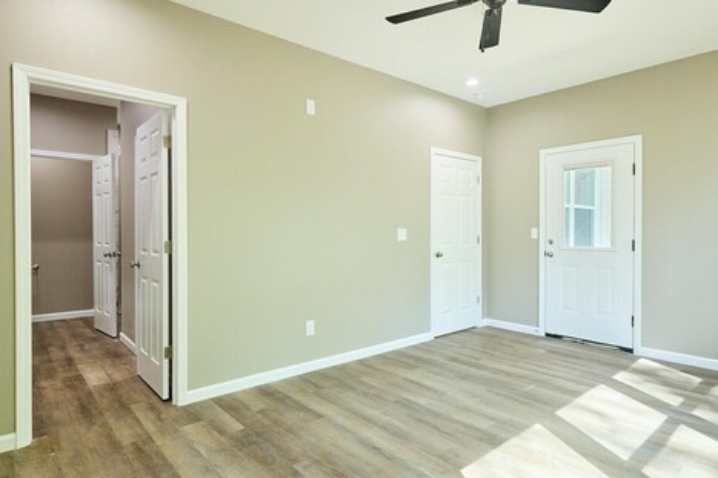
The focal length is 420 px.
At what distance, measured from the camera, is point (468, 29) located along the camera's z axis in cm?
325

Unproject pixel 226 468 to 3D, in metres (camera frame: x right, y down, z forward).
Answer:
(-0.70, 1.23, 2.30)

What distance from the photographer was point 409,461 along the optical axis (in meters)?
2.27

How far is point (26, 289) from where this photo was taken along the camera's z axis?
8.62ft

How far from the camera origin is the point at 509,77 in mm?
4265

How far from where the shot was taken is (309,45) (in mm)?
3687

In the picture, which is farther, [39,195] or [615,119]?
[39,195]

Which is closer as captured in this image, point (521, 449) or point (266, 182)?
point (521, 449)

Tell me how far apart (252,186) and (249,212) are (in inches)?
8.4

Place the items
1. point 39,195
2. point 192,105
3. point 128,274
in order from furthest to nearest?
point 39,195
point 128,274
point 192,105

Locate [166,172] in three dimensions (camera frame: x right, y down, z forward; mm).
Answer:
(-1392, -486, 3174)

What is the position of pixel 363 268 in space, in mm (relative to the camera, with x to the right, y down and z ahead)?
(63, 290, 4155)

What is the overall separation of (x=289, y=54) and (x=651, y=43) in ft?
10.3

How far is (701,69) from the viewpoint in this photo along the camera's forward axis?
3560mm

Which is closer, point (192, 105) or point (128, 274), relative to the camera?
point (192, 105)

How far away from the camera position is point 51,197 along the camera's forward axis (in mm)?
6311

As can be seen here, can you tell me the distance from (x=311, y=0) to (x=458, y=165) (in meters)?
2.72

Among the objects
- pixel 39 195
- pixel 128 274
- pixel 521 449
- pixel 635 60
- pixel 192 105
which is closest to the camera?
pixel 521 449

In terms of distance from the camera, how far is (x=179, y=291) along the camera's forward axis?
10.2 ft

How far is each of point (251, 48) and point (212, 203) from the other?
1.30m

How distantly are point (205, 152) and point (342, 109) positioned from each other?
137 centimetres

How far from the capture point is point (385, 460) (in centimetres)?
230

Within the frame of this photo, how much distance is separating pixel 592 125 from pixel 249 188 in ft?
11.9
